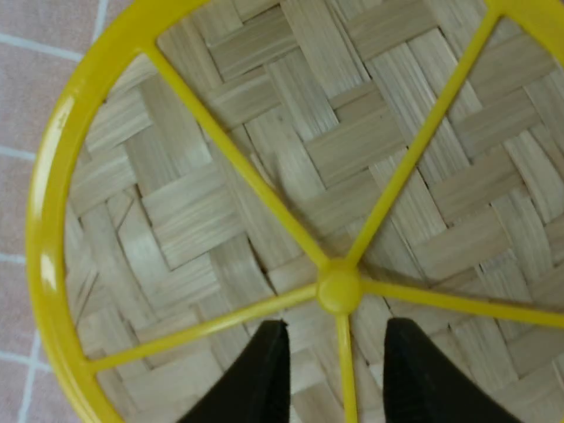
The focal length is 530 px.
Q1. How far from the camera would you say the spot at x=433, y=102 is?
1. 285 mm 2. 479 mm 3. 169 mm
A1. 3.

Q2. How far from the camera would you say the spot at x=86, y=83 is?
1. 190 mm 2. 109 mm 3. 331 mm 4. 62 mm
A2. 1.

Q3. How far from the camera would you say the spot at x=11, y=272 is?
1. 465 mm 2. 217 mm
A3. 2.

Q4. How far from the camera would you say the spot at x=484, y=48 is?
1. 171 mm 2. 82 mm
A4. 1.

